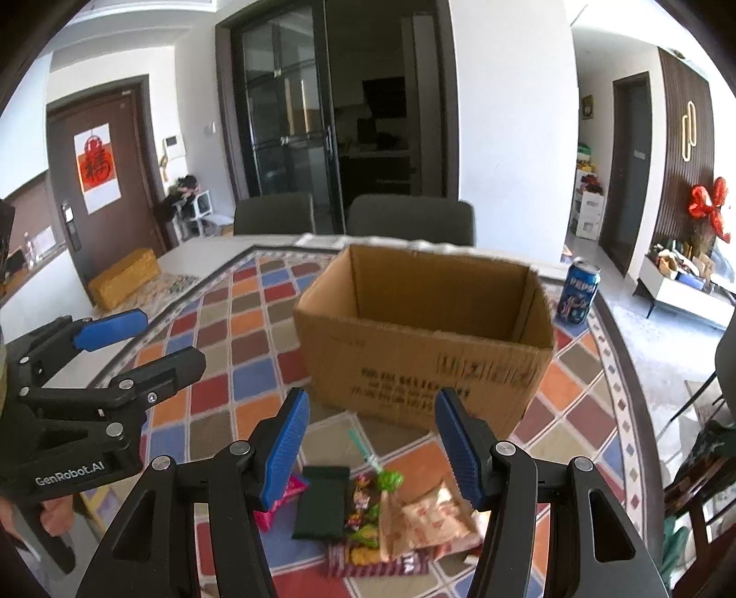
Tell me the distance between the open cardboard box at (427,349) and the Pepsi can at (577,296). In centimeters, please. about 34.8 cm
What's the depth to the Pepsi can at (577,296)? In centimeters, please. about 38.4 cm
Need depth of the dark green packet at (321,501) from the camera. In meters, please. about 0.228 m
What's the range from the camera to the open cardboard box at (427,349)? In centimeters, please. about 21.7 cm
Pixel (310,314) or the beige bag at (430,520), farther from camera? pixel (310,314)
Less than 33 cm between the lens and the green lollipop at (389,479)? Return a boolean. true
